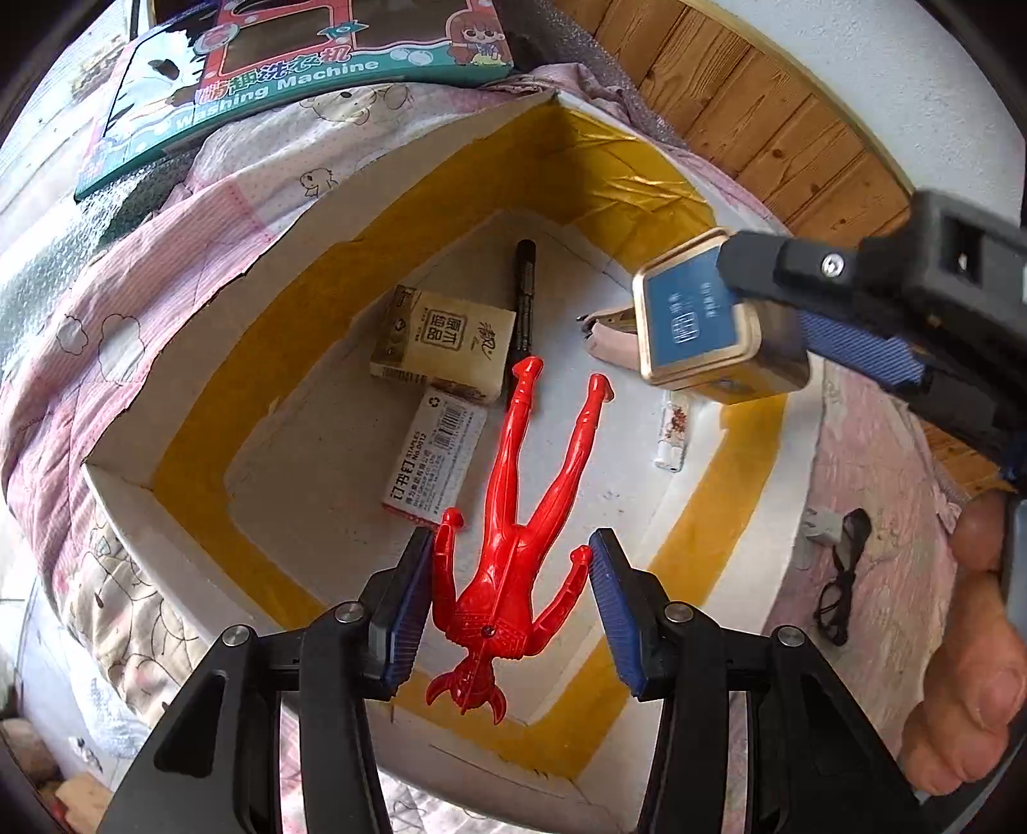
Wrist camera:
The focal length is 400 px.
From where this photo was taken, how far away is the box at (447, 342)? ~21.5 centimeters
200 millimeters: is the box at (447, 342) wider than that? no
